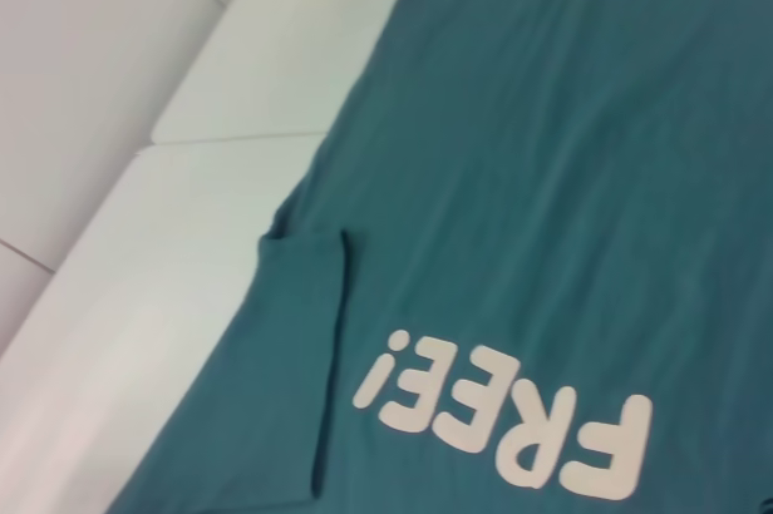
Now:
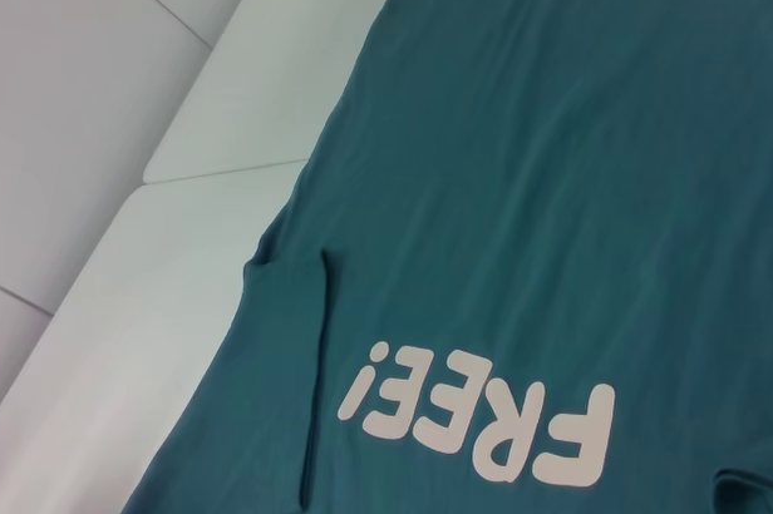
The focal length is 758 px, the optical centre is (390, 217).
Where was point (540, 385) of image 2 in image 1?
[570, 390]
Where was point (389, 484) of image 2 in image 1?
[407, 479]
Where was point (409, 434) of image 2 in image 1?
[429, 429]
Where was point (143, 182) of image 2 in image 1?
[152, 142]
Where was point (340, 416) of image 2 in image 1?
[356, 404]
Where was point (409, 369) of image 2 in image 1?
[430, 361]
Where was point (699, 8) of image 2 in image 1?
[754, 4]
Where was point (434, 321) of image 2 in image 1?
[458, 314]
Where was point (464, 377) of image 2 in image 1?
[489, 375]
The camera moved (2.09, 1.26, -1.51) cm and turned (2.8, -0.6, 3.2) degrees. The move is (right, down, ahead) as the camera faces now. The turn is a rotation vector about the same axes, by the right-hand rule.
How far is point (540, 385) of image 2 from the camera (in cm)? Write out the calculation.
Match in image 1: (570, 390)
Lens distortion: small
Corrected for the turn = (570, 390) rotated by (-2.8, 0.6, -3.2) degrees = (591, 419)
Disparity in x = 591 - 540 = 51 px
Pixels from centre = 591 - 390 = 201 px
Depth = (focal length * move right - pixels from centre * move ahead) / disparity = (758 * 2.09 - 201 * (-1.51)) / 51 = (1584.22 - (-303.51)) / 51 = 1887.73 / 51 = 37.0 cm
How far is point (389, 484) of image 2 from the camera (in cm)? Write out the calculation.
Match in image 1: (407, 479)
Lens distortion: small
Corrected for the turn = (407, 479) rotated by (-2.8, 0.6, -3.2) degrees = (431, 520)
Disparity in x = 431 - 389 = 42 px
Pixels from centre = 431 - 390 = 41 px
Depth = (focal length * move right - pixels from centre * move ahead) / disparity = (758 * 2.09 - 41 * (-1.51)) / 42 = (1584.22 - (-61.91)) / 42 = 1646.13 / 42 = 39.2 cm
